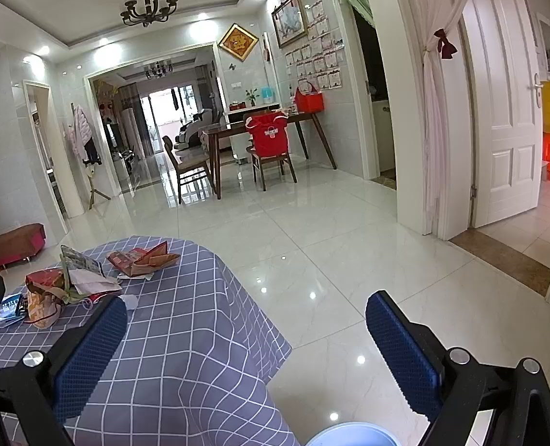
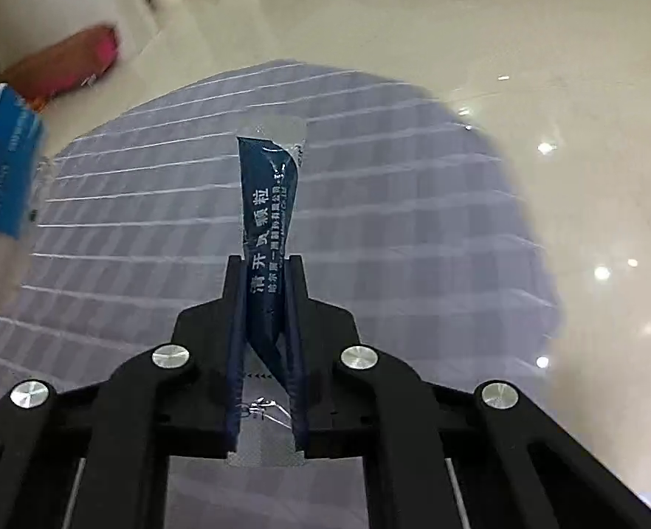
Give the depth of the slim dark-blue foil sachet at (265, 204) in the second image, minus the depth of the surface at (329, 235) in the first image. -1.81 m
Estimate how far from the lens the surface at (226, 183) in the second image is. around 0.33 m
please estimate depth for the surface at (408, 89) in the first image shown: around 1.39 m
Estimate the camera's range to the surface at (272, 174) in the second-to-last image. around 3.51 m
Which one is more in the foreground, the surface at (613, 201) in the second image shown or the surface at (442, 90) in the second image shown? the surface at (613, 201) in the second image shown
